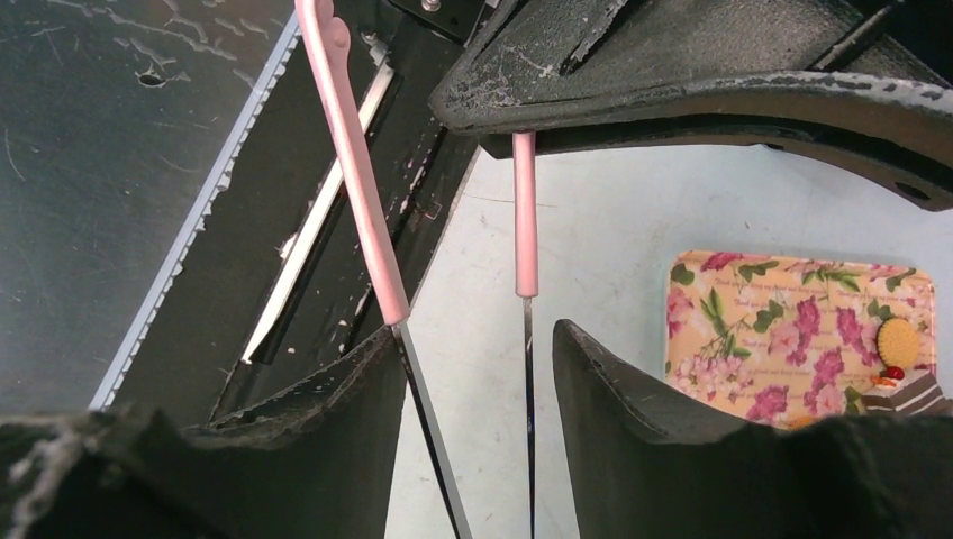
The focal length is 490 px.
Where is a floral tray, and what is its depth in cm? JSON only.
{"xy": [775, 317], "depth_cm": 42.9}
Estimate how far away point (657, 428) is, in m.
0.067
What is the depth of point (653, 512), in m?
0.061
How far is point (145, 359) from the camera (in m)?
0.308
